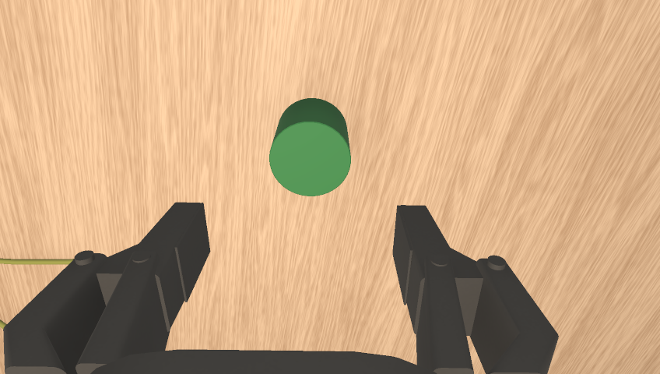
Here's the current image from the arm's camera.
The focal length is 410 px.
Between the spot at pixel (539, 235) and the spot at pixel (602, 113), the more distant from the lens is the spot at pixel (539, 235).
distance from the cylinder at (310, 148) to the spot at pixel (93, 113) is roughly 0.129 meters
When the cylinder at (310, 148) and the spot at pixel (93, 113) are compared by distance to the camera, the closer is the cylinder at (310, 148).
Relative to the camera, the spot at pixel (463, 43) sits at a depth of 0.213 meters.
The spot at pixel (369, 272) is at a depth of 0.283 meters.
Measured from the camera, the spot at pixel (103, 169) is 0.245 meters away.
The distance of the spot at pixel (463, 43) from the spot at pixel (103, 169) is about 0.217 meters.
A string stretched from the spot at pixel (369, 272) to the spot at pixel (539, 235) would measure 0.115 meters.
